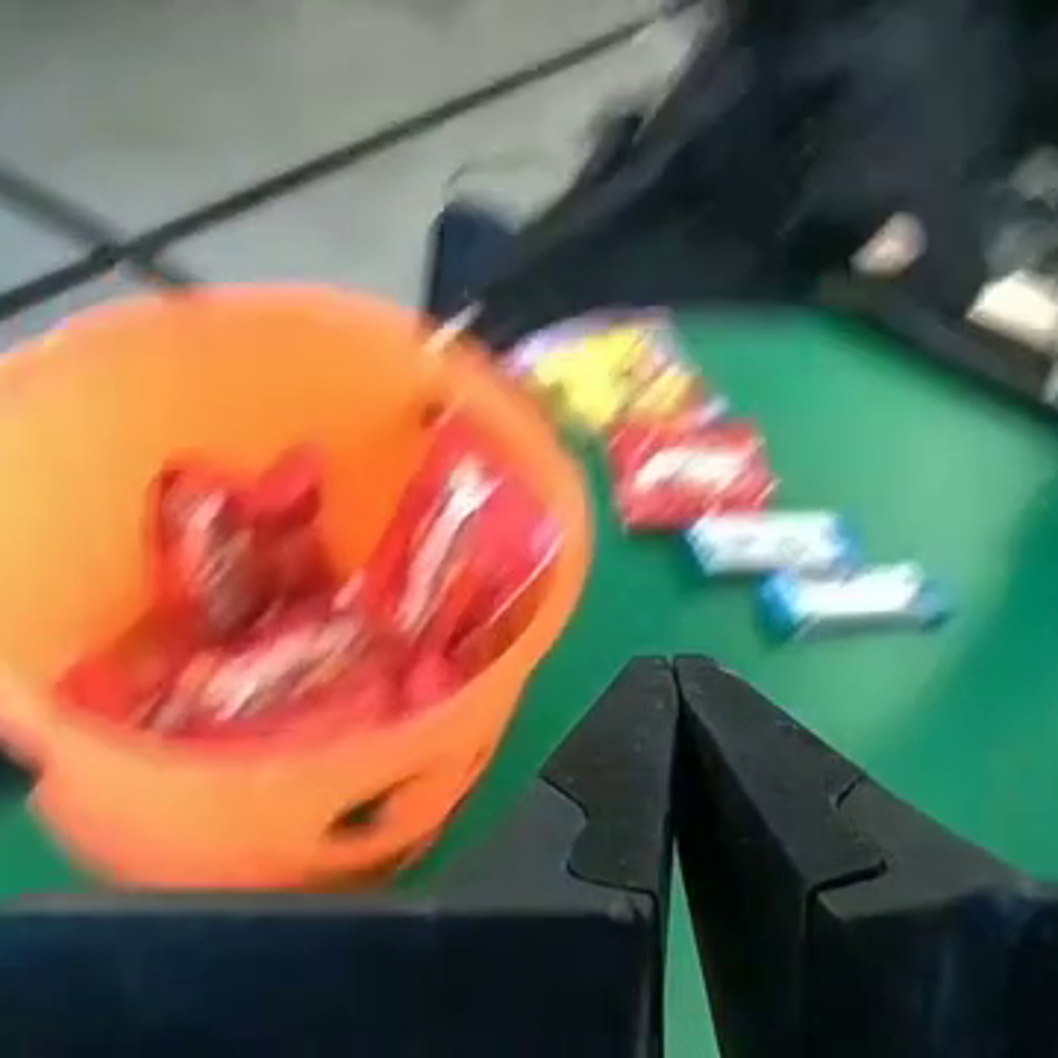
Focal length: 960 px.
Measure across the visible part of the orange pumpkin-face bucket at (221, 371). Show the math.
True size ~ 17.2 cm
Edges: (15, 753), (503, 380)
Apparent size = sqrt((503 - 15)**2 + (753 - 380)**2) = 614 px
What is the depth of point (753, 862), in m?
0.071
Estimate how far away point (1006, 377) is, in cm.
61.0
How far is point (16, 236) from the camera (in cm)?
195.3
